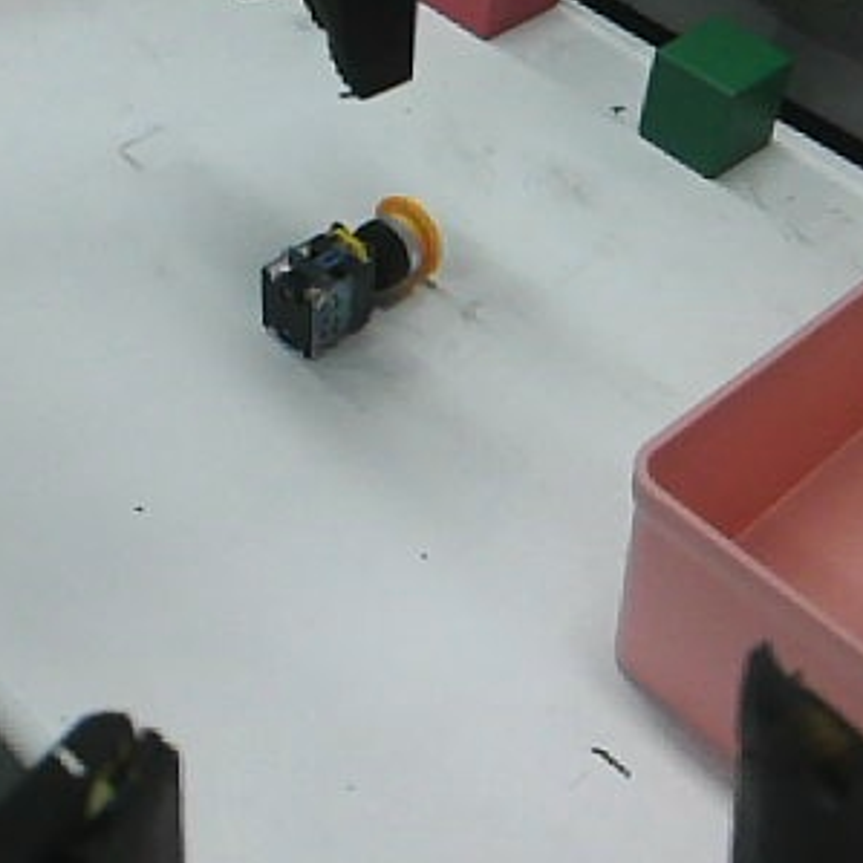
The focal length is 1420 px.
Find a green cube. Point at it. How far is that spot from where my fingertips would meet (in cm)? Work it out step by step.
Where the fingertips would meet: pixel (458, 807), depth ≈ 11.7 cm
Green cube: pixel (714, 76), depth ≈ 65.9 cm
Forward = object depth − fingertip depth = 65.9 − 11.7 = 54.2 cm
Right of the fingertips ≈ 13.2 cm
Down from the fingertips ≈ -18.9 cm
Straight-line distance = √(forward² + right² + down²) = √(54.2² + 13.2² + (-18.9)²) = 58.9 cm
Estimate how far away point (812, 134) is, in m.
0.718
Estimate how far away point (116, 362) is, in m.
0.576
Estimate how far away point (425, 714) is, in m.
0.482
